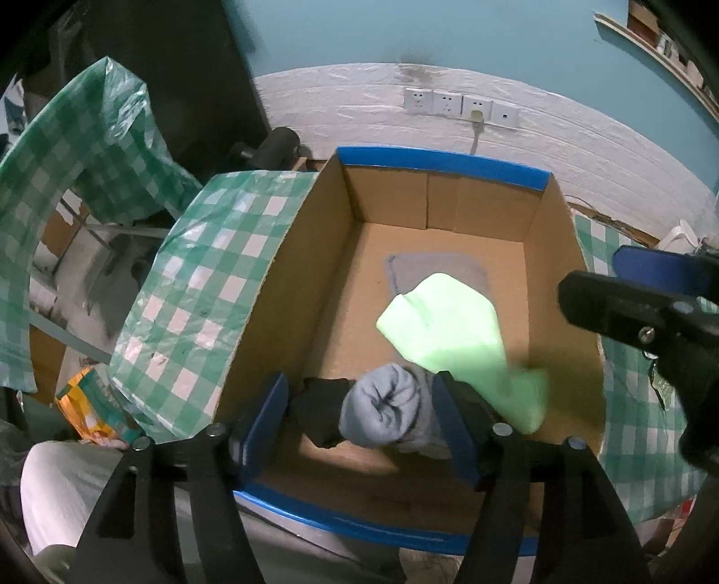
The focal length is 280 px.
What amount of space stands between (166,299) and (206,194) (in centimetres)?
19.1

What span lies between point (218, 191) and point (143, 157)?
0.167 m

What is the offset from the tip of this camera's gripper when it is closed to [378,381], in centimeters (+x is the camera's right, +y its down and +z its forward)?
(1.4, 1.5, 3.9)

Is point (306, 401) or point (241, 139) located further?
point (241, 139)

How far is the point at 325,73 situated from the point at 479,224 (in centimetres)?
71.5

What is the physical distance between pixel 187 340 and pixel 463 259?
33.6 cm

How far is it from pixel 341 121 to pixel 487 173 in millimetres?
738

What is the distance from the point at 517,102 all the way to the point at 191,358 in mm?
925

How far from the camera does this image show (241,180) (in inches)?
15.45

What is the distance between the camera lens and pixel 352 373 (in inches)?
9.91

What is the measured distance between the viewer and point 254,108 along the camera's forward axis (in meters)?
0.717

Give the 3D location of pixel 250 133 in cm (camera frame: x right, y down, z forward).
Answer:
(-36.0, -57.3, 75.4)

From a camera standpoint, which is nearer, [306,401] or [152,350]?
[306,401]

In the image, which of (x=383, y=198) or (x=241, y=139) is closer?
(x=383, y=198)

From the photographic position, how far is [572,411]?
13.2 centimetres

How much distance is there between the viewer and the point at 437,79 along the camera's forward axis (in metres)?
0.550

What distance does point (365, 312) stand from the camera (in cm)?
28.1

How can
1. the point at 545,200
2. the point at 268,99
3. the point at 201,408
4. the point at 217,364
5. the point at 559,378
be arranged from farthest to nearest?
the point at 268,99
the point at 217,364
the point at 201,408
the point at 545,200
the point at 559,378

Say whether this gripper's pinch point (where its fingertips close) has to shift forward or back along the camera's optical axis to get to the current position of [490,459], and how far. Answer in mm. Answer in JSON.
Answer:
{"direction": "back", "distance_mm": 67}

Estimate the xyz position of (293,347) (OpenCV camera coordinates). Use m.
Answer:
(-0.055, 0.038, 0.231)

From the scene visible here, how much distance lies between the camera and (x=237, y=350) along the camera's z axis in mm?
156

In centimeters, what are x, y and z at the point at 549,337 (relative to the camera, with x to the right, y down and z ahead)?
(16.5, 3.0, 19.4)

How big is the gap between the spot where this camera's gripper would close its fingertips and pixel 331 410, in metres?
0.077

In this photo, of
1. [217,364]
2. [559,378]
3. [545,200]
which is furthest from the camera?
[217,364]

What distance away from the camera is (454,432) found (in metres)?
0.082

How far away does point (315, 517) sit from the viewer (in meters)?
0.105

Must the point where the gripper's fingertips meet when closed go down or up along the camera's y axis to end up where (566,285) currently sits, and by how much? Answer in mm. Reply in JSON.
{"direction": "up", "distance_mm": 40}
